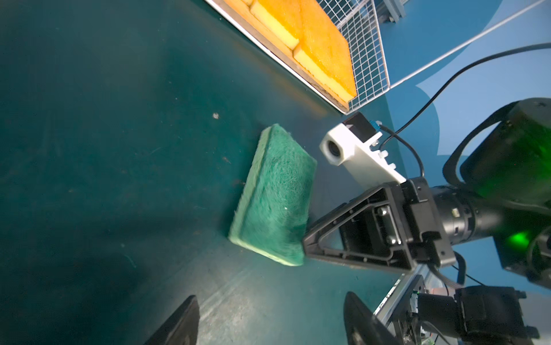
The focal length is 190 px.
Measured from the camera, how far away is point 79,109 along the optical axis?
0.111 m

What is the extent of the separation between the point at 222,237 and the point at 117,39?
149mm

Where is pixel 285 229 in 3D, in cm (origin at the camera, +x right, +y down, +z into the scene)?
(1.1, 4.0, 17.1)

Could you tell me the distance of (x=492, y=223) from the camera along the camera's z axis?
0.164m

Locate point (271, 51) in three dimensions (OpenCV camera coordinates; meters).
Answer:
(-0.002, -0.149, 0.237)

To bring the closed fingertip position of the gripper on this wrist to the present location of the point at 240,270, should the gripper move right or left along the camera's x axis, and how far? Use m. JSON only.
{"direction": "left", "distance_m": 0.026}

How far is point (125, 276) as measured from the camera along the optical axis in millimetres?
110

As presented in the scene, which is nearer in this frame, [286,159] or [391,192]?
[391,192]

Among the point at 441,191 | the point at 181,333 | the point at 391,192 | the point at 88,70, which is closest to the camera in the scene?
the point at 181,333

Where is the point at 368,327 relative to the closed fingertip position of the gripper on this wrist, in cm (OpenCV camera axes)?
(3.5, -0.1, -2.5)

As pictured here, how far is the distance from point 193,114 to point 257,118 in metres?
0.069

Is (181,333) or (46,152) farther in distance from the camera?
(46,152)

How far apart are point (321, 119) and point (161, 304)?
27.9cm

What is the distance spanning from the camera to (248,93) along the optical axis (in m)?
0.203

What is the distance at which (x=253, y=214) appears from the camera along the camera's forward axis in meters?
0.156

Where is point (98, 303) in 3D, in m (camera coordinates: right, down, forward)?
(-0.091, 0.060, 0.100)

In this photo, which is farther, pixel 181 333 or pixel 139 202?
pixel 139 202

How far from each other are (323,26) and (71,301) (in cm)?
39.4

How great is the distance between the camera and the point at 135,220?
11.8 centimetres

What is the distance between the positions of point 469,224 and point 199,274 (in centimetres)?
22.4

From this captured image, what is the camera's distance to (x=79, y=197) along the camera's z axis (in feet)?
0.340

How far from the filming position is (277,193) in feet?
0.572

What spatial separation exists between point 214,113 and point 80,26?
91 mm

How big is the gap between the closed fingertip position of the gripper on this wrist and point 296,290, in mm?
112

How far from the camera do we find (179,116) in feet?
0.487

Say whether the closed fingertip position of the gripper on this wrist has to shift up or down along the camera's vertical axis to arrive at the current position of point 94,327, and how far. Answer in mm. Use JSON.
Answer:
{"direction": "down", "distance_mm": 19}

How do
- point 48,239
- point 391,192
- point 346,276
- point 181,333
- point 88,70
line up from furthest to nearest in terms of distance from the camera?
point 346,276, point 391,192, point 88,70, point 48,239, point 181,333
